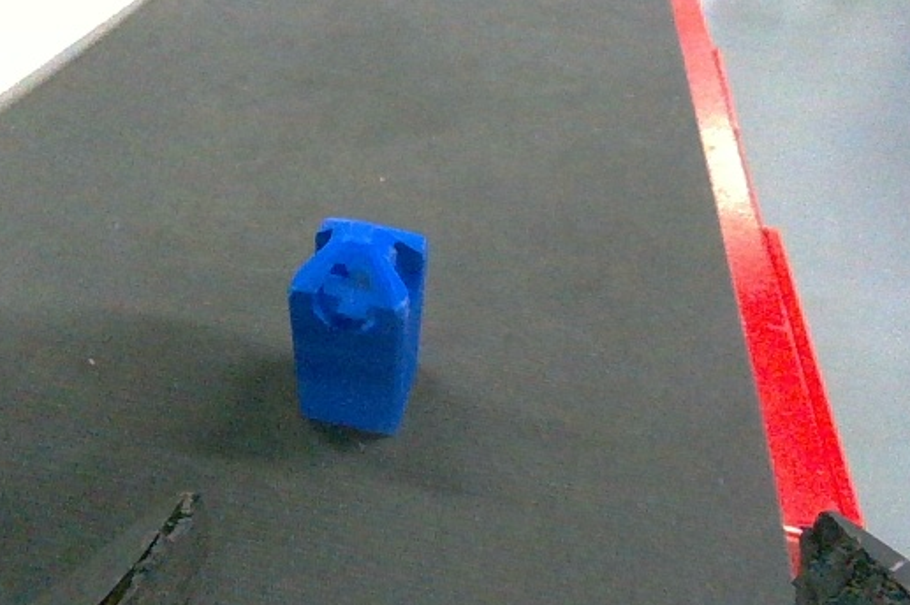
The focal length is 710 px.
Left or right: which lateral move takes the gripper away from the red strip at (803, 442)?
Left
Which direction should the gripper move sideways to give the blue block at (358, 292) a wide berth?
Right
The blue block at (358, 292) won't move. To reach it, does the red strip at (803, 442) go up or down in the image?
Up
